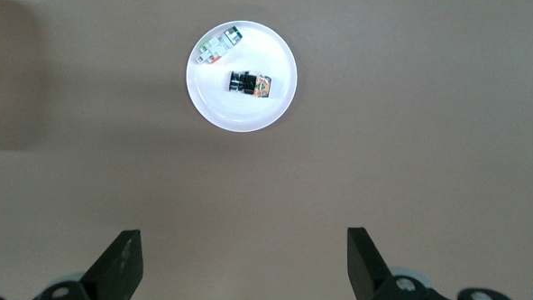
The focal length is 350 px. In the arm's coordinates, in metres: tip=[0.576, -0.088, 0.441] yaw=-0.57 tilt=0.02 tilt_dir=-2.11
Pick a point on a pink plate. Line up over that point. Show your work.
Pink plate: pixel (242, 112)
Going straight down, the gripper lands at: (258, 107)
Offset right in the image ≈ -0.028 m
Offset up in the image ≈ -0.008 m
Image right, in the arm's axes = (cos(yaw), sin(yaw)) = (cos(-0.57), sin(-0.57)) = (0.842, -0.540)
Image up, in the arm's axes = (-sin(yaw), cos(yaw)) = (0.540, 0.842)
Move = offset right × image right + offset up × image up = -0.028 × (0.842, -0.540) + (-0.008) × (0.540, 0.842) = (-0.028, 0.008) m
Goal = tip + move = (0.576, -0.088) + (-0.028, 0.008) = (0.548, -0.080) m
Distance to move = √((-0.028)² + 0.008²) = 0.029 m
Lined up before moving (within 0.02 m)? 0.029 ≥ 0.02, so no
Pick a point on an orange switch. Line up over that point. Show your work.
Orange switch: pixel (250, 84)
Going straight down, the gripper lands at: (258, 107)
Offset right in the image ≈ -0.013 m
Offset up in the image ≈ 0.042 m
Image right, in the arm's axes = (cos(yaw), sin(yaw)) = (cos(-0.57), sin(-0.57)) = (0.842, -0.540)
Image up, in the arm's axes = (-sin(yaw), cos(yaw)) = (0.540, 0.842)
Move = offset right × image right + offset up × image up = -0.013 × (0.842, -0.540) + 0.042 × (0.540, 0.842) = (0.012, 0.042) m
Goal = tip + move = (0.576, -0.088) + (0.012, 0.042) = (0.588, -0.046) m
Distance to move = √(0.012² + 0.042²) = 0.044 m
Lined up before moving (within 0.02 m)? 0.044 ≥ 0.02, so no
